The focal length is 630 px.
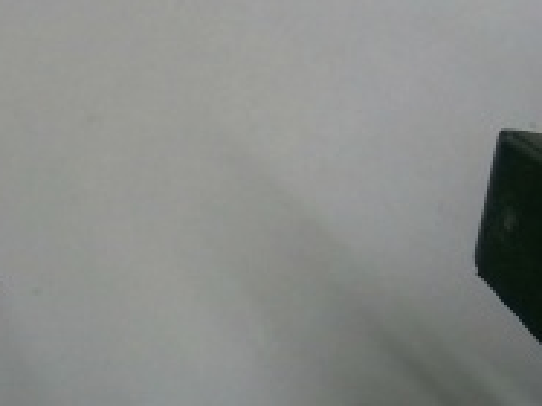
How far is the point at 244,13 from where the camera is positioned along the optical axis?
0.699ft

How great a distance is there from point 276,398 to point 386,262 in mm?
42

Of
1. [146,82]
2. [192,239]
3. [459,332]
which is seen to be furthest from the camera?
[146,82]

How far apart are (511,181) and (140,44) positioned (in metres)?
0.15

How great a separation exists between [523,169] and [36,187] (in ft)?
0.47

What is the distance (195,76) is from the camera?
20.2cm

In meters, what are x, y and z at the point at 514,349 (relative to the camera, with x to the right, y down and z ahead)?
(0.052, 0.031, 0.145)

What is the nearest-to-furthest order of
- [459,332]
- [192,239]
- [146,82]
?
[459,332], [192,239], [146,82]

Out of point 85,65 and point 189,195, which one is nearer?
point 189,195

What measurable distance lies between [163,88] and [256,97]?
0.105 ft

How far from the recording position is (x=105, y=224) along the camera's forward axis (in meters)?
0.18

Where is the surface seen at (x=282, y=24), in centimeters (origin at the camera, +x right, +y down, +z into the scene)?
(0.3, -5.9, 20.7)

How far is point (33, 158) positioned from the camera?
7.73 inches

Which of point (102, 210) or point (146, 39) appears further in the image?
point (146, 39)

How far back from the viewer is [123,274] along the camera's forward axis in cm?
17.0

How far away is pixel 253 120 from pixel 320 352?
0.238 ft

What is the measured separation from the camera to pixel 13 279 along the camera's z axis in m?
0.17

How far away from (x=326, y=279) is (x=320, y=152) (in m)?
0.04

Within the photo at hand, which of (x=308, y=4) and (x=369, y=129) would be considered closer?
(x=369, y=129)

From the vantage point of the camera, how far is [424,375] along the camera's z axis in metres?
0.14

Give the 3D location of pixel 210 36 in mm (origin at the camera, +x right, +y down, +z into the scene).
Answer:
(-21, -56, 210)

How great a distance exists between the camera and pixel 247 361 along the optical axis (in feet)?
0.50

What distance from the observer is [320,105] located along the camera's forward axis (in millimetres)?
188
